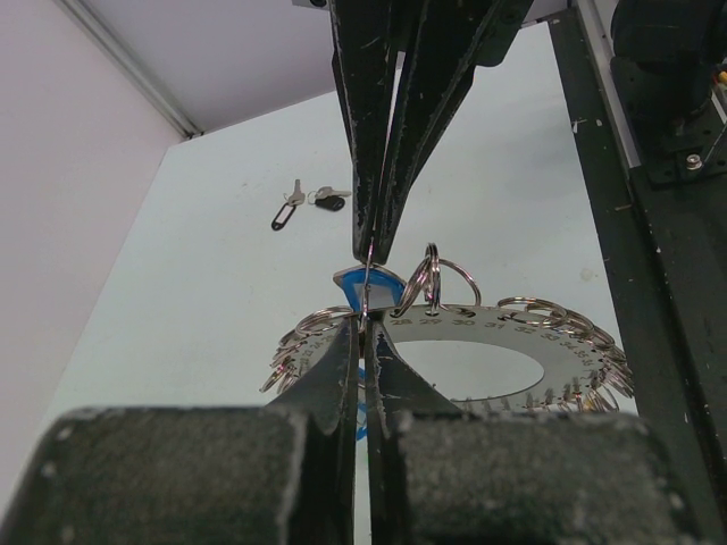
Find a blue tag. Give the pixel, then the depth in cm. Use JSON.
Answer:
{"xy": [352, 284], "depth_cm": 16.4}

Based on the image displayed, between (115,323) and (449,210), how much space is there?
1.638 feet

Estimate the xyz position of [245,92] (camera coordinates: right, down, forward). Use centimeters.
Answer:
(-23.3, -35.2, 84.7)

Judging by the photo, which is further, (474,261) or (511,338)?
(474,261)

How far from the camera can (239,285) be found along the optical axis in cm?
57.7

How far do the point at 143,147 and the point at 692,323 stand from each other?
864 mm

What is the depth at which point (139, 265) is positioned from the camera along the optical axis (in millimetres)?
695

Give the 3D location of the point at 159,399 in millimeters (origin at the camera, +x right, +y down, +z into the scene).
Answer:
(-249, 147, 528)

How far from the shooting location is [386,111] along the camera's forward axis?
12.5cm

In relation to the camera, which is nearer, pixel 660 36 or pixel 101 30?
pixel 660 36

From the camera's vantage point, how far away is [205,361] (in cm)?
53.1

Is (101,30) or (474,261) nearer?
(474,261)

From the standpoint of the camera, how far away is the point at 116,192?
0.748 metres

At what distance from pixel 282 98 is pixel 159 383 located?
0.574 m

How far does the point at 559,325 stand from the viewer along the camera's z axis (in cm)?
16.8

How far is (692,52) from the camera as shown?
0.347 metres

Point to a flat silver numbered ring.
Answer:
(534, 341)

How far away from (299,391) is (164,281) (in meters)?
0.630

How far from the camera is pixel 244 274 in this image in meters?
0.585
